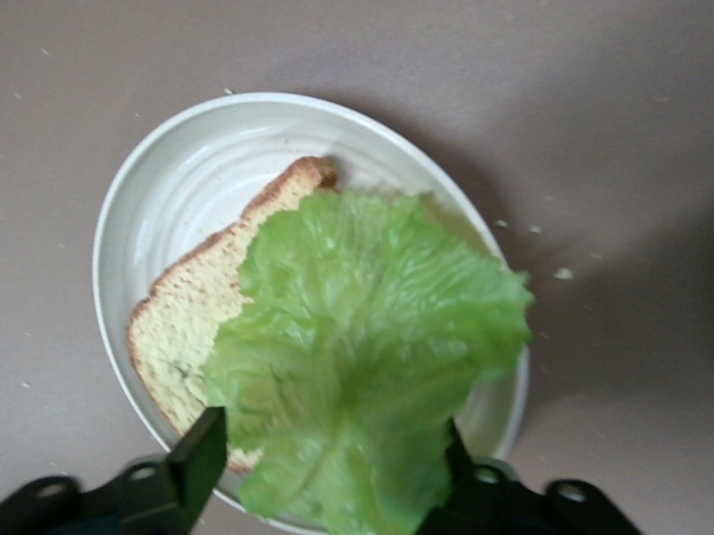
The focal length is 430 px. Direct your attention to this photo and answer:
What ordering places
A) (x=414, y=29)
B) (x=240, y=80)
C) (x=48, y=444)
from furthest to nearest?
1. (x=48, y=444)
2. (x=240, y=80)
3. (x=414, y=29)

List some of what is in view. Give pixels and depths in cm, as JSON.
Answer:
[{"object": "plate", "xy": [169, 190], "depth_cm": 19.2}, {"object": "bread", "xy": [191, 323], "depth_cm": 19.8}, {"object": "leaf", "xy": [368, 336], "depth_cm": 13.6}]

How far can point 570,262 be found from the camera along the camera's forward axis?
15.8 cm

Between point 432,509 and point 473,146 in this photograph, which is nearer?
point 432,509

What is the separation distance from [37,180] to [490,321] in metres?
0.26

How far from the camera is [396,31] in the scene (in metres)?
0.16

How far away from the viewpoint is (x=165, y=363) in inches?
8.27

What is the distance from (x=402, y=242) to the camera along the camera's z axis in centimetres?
13.8

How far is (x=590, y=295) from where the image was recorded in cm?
15.8

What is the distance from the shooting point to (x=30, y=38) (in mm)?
217

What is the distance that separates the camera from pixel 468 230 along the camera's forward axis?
0.14m

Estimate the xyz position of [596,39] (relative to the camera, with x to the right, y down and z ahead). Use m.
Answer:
(0.076, -0.074, 0.137)

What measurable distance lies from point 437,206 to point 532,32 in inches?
2.58

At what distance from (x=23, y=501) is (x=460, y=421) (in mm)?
142

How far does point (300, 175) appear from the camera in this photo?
6.40 inches

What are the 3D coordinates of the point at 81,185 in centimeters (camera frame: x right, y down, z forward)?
(-15.1, -4.5, 23.2)

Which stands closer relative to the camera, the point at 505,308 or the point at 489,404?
the point at 505,308

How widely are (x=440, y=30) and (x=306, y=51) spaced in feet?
0.17
